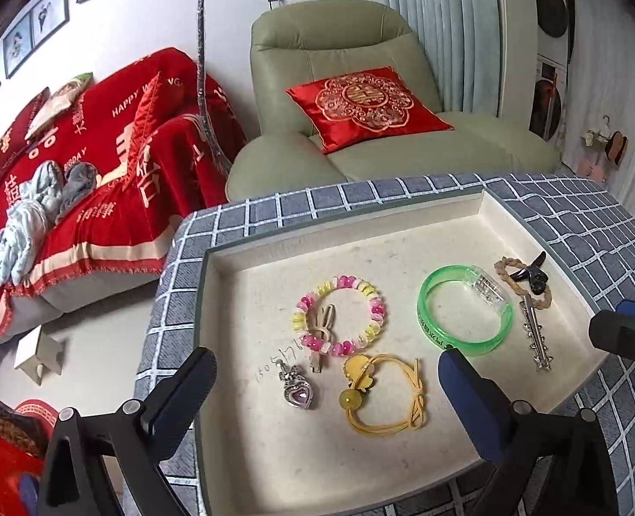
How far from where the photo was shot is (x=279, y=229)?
0.781 ft

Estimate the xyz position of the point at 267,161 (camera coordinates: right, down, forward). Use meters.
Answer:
(-0.114, -0.222, 0.584)

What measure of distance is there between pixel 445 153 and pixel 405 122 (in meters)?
0.19

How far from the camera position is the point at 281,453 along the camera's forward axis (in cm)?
13.0

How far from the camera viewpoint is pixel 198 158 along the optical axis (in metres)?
0.63

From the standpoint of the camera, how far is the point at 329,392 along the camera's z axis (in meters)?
0.16

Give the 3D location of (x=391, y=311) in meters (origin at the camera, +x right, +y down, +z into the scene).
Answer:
(0.055, 0.040, 0.193)

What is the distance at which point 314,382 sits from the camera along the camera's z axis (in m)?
0.16

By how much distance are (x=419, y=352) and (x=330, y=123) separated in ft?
2.37

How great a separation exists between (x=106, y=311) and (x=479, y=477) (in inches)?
56.44

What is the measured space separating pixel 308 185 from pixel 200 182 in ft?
1.13

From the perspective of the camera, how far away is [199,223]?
0.32 meters

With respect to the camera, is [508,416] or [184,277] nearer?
[508,416]

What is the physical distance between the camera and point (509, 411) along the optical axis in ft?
0.19

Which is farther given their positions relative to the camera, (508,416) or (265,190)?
(265,190)

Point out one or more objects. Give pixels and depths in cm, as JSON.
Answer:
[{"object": "cream tray", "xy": [219, 288], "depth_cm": 22.9}, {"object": "heart pendant", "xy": [299, 394], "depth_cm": 15.3}]

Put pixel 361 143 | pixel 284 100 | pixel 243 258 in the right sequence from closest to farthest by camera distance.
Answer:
pixel 243 258 → pixel 361 143 → pixel 284 100

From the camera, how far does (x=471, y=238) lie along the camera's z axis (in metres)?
0.24
